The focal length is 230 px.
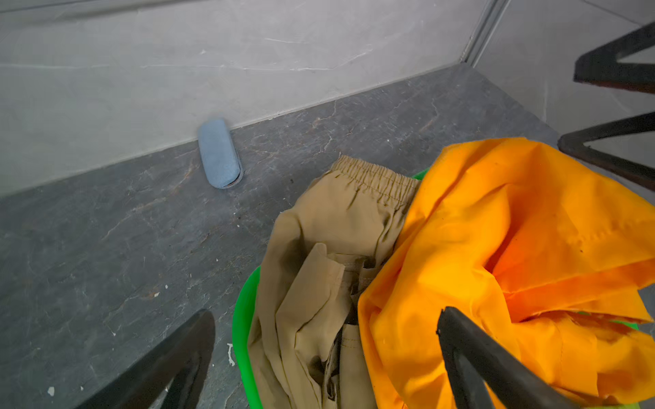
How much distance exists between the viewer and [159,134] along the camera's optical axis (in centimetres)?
46.2

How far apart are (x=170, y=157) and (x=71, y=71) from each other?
0.17m

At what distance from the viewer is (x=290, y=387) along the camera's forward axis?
18.7cm

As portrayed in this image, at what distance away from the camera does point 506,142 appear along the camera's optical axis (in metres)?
0.24

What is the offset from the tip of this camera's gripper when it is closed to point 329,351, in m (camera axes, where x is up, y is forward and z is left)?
(-0.095, 0.133, -0.003)

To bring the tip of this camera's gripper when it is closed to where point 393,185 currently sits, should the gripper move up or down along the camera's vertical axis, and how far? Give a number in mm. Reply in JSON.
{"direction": "up", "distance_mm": 61}

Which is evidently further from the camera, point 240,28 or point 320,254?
point 240,28

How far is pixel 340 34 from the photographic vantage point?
47.5 cm

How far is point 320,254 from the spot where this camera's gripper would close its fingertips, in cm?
11.3

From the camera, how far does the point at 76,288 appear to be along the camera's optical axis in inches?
12.81

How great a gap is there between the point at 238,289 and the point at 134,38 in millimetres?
384

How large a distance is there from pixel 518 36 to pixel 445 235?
2.177 ft

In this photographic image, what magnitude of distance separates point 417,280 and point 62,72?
0.54m

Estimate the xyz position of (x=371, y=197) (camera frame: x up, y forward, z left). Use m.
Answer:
(-0.003, 0.255, -0.049)

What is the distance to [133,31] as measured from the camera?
340 mm

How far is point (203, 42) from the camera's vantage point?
1.266 ft

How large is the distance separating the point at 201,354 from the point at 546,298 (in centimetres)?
26.6

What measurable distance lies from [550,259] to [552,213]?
0.04 meters

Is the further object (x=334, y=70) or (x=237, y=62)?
(x=334, y=70)

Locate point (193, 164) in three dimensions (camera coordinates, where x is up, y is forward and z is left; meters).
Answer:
(0.055, 0.446, 0.260)

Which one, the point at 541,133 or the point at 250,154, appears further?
the point at 541,133

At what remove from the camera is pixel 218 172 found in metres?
0.40

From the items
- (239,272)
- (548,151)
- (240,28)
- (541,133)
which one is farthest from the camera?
(541,133)

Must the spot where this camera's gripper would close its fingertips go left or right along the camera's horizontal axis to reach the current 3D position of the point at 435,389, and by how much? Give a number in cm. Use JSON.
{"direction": "right", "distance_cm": 7.3}

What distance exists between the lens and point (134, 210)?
0.39 meters

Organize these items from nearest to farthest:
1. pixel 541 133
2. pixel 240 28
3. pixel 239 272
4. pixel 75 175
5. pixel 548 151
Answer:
pixel 548 151, pixel 239 272, pixel 240 28, pixel 75 175, pixel 541 133

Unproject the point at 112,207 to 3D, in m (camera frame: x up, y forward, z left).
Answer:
(-0.022, 0.393, 0.370)
